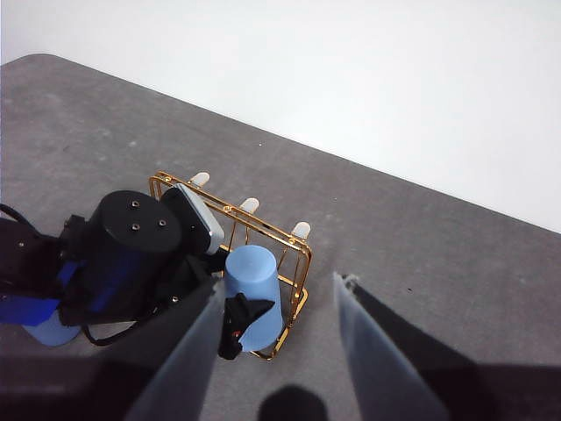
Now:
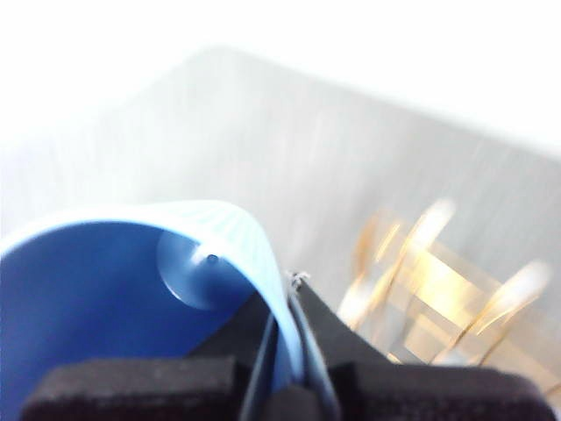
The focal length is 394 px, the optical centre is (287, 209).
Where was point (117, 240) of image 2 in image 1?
out of view
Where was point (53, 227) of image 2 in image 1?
out of view
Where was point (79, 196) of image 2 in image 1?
out of view
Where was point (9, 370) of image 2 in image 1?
out of view
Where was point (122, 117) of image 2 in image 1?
out of view
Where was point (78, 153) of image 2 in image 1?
out of view
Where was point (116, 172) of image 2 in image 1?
out of view
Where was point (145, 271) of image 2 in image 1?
out of view
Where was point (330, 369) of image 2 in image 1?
on the gripper
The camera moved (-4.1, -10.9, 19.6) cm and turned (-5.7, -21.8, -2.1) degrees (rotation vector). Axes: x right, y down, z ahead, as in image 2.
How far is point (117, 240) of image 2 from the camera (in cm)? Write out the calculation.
In image 1: out of view, so can't triangulate
Estimated depth ≈ 15.5 cm
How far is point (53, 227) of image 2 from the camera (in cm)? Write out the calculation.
In image 1: out of view, so can't triangulate
Estimated depth ≈ 11.6 cm
